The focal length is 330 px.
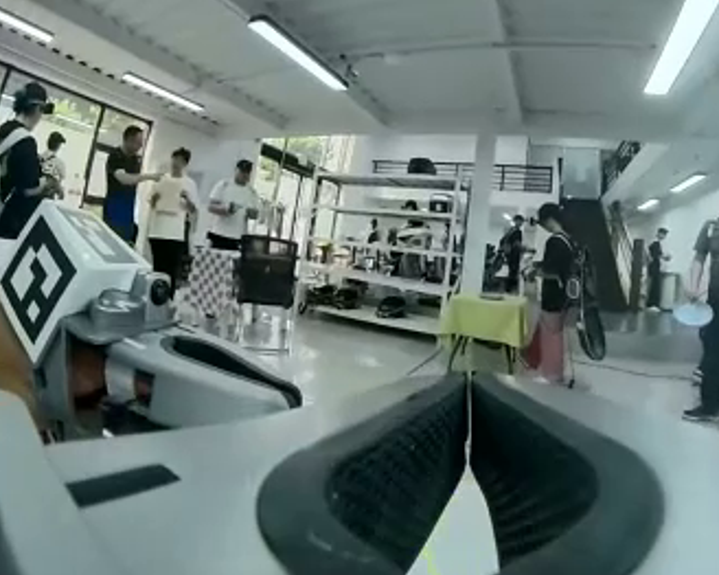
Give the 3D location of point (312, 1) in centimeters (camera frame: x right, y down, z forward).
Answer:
(-56.0, -228.3, 218.4)

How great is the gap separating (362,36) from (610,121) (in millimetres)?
3081

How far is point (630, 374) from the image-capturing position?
268.8 centimetres

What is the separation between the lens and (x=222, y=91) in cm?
413.6

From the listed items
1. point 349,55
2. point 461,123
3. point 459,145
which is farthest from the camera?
point 459,145

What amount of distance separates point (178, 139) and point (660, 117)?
7398 mm

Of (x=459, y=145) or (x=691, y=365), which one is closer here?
(x=691, y=365)

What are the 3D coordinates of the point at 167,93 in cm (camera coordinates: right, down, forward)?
(-288.2, -249.5, 414.4)

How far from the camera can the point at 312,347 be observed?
3.435 meters

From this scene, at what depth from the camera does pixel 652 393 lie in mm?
2218

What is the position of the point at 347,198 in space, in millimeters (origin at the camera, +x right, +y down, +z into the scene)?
(-215, -1313, 4962)

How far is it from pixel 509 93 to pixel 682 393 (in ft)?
11.249

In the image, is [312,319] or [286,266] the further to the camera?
[312,319]

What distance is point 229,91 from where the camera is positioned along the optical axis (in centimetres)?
418.9

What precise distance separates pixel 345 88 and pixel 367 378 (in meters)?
2.660

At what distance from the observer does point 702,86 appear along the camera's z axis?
163.3 centimetres

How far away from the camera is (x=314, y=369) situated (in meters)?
2.936

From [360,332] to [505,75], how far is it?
126.53 inches

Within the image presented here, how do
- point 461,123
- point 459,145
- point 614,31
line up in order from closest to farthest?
point 614,31
point 461,123
point 459,145

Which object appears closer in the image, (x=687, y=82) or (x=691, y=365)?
(x=687, y=82)

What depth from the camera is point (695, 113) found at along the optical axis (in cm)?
194.8

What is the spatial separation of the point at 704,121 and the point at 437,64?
3.347m

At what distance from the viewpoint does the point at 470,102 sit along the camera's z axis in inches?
135.31
